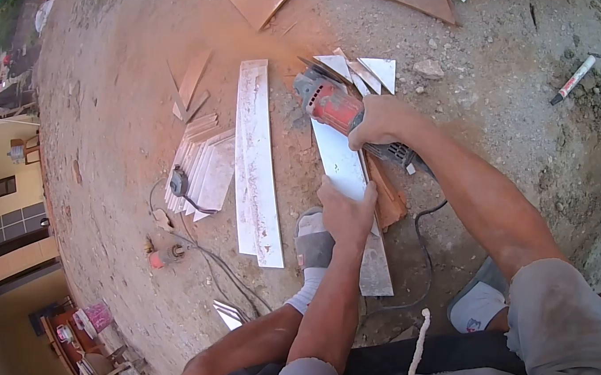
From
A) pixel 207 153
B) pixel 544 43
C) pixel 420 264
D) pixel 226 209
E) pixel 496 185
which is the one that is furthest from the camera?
pixel 226 209

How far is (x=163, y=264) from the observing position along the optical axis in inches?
36.49

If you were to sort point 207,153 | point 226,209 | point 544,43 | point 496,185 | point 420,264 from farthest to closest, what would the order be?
point 226,209
point 207,153
point 420,264
point 544,43
point 496,185

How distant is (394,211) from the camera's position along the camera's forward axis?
1.586ft

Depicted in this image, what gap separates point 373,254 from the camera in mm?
513

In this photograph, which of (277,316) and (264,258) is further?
(264,258)

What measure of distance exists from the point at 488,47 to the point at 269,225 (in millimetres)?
622

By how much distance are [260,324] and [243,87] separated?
0.517 metres

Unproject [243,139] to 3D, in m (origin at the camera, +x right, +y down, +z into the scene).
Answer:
(-0.138, -0.114, 0.643)

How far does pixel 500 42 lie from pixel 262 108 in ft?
1.732

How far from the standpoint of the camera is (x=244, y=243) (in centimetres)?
70.8

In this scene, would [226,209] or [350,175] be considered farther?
[226,209]

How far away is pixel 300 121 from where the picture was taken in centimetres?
59.5

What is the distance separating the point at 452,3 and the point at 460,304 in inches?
23.47

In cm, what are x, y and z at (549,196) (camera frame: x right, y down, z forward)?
(46.0, 1.3, 35.1)

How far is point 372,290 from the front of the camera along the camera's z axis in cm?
53.2

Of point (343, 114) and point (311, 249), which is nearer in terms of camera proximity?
point (343, 114)

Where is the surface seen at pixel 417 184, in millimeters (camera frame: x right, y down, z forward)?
(224, -6, 492)

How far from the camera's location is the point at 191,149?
0.716m

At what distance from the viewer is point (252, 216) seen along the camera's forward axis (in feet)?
2.240

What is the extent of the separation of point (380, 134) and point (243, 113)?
0.394m

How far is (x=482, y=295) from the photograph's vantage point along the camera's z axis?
0.389 meters

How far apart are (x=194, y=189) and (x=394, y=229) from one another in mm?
539
